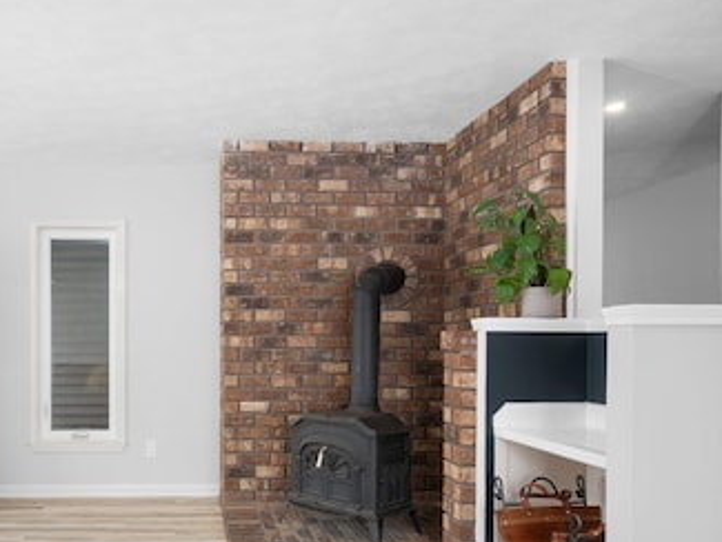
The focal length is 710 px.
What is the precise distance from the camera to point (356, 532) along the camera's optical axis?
3559 mm

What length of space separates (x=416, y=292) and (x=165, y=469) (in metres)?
2.06

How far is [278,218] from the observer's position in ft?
14.7

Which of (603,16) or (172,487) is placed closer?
(603,16)

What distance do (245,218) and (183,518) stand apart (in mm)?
1876

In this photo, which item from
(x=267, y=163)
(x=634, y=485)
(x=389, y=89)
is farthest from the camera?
(x=267, y=163)

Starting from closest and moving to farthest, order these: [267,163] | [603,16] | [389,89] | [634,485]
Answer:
[634,485] → [603,16] → [389,89] → [267,163]

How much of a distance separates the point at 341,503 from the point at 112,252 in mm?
2436

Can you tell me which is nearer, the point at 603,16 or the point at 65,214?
the point at 603,16

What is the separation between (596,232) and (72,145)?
3.04 meters

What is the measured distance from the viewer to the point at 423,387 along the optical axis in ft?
14.9

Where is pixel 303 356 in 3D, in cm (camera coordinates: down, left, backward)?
(54, 37, -442)

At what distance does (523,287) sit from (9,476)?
355 cm

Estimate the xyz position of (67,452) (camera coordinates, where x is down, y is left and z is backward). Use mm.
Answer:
(1235, 2004, -4539)

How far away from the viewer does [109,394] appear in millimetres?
4671

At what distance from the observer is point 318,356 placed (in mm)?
4440

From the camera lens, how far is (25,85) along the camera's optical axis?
3363mm

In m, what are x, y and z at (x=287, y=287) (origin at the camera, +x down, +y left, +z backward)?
(0.11, 0.47, -4.44)

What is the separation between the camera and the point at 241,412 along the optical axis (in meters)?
4.31

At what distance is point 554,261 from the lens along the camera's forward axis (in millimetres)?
3414

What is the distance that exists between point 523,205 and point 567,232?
25 cm

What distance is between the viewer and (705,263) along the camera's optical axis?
5.76 meters
